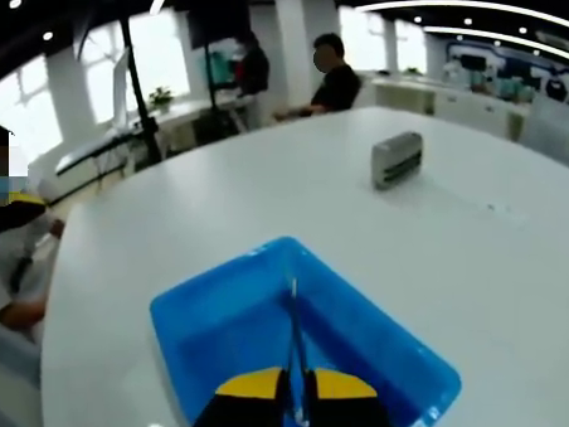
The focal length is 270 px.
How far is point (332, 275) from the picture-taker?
6.69 inches

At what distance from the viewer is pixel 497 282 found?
0.639ft

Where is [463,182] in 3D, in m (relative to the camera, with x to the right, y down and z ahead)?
(0.305, -0.062, 0.382)

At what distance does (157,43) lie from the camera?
3080mm

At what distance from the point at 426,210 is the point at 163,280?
333mm

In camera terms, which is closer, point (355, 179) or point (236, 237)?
point (236, 237)

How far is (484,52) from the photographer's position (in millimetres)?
3620

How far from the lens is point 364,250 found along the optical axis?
26.8 cm

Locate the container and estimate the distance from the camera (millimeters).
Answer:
(222,320), 201 millimeters

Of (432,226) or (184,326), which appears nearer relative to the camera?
(184,326)

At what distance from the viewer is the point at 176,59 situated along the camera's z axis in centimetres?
335.1

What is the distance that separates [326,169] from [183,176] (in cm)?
29.7

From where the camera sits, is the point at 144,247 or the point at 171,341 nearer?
the point at 171,341

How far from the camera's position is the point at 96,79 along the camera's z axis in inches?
109.77

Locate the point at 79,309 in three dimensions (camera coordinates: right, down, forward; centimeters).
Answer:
(-24.4, 10.5, 23.2)

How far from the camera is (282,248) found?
0.208 metres

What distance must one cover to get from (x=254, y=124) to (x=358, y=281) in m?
2.188

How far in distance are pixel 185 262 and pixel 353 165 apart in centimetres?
33.1
